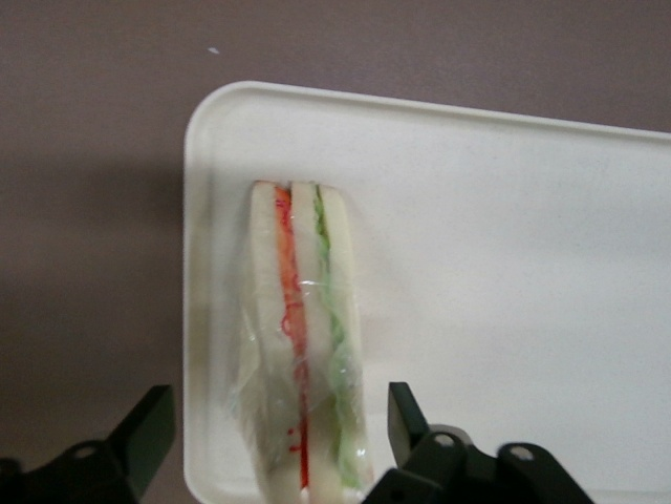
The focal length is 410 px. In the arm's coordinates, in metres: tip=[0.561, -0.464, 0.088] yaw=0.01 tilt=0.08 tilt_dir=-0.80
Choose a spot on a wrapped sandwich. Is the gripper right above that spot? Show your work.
Wrapped sandwich: at (305, 335)
Going straight down, the gripper lands at: (308, 377)
Error right in the image ~ -0.001 m
Error up in the image ~ 0.015 m
Image right, in the arm's axes = (cos(yaw), sin(yaw)) = (cos(0.01), sin(0.01)) = (1.000, 0.010)
Image up, in the arm's axes = (-sin(yaw), cos(yaw)) = (-0.010, 1.000)
Move = error right * image right + error up * image up = -0.001 * (1.000, 0.010) + 0.015 * (-0.010, 1.000) = (-0.001, 0.015) m
Goal = tip + move = (0.561, -0.464) + (-0.001, 0.015) = (0.560, -0.449) m
Length of the move = sqrt((-0.001)**2 + 0.015**2) = 0.015 m
Lined up (within 0.02 m)? 0.015 < 0.02, so yes
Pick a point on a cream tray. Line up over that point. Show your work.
Cream tray: at (502, 263)
Going straight down, the gripper lands at: (308, 377)
Error right in the image ~ 0.118 m
Error up in the image ~ 0.027 m
Image right, in the arm's axes = (cos(yaw), sin(yaw)) = (cos(0.01), sin(0.01)) = (1.000, 0.010)
Image up, in the arm's axes = (-sin(yaw), cos(yaw)) = (-0.010, 1.000)
Move = error right * image right + error up * image up = 0.118 * (1.000, 0.010) + 0.027 * (-0.010, 1.000) = (0.118, 0.028) m
Goal = tip + move = (0.561, -0.464) + (0.118, 0.028) = (0.679, -0.436) m
Length of the move = sqrt(0.118**2 + 0.028**2) = 0.121 m
Lined up already (within 0.02 m)? 0.121 >= 0.02, so no
